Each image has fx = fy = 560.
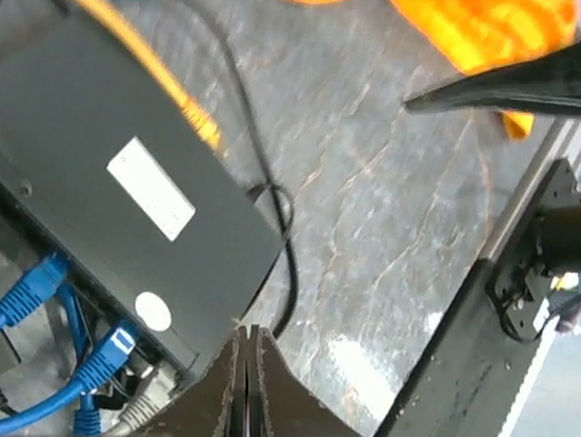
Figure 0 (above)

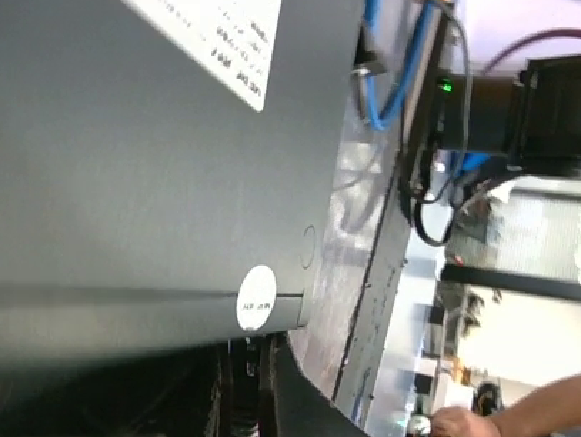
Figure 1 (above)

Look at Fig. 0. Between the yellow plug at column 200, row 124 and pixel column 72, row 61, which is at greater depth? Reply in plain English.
Farther: the yellow plug at column 200, row 124
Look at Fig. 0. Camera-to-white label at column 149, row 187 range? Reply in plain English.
About 25.8 cm.
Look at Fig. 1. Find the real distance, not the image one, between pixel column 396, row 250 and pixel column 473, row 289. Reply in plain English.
It's about 393.7 cm.
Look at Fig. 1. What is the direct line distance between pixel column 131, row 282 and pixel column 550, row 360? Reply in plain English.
About 399.4 cm, straight-line.
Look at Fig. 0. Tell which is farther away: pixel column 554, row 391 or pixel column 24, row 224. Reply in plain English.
Pixel column 554, row 391 is further away.
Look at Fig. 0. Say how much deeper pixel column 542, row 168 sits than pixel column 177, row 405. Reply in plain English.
Something like 48.9 cm.
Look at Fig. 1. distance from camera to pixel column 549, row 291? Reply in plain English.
Somewhere near 373.7 cm.
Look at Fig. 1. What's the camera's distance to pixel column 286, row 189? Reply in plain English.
It's roughly 11.5 cm from the lens.
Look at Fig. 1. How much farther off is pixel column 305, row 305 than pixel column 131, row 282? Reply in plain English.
I'd say 6.7 cm.
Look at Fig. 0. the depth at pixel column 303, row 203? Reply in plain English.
I'd say 36.7 cm.
